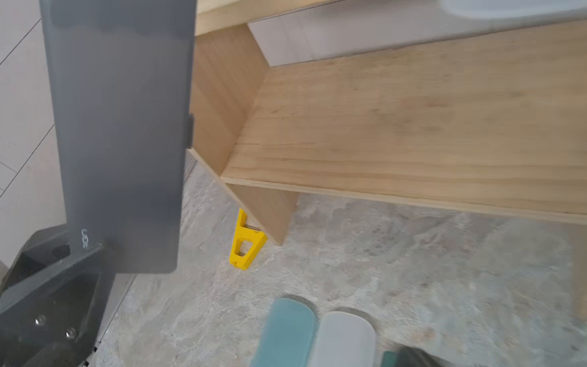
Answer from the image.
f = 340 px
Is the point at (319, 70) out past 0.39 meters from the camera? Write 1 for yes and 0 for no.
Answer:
1
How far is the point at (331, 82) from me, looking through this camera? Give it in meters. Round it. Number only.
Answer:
0.47
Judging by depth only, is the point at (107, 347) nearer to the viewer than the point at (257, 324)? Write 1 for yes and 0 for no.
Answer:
0
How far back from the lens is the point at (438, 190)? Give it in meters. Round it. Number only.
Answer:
0.34
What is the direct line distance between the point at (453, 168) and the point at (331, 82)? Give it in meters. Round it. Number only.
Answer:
0.19
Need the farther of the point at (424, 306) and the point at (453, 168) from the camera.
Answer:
point at (424, 306)
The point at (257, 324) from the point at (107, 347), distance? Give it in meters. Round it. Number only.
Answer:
0.36
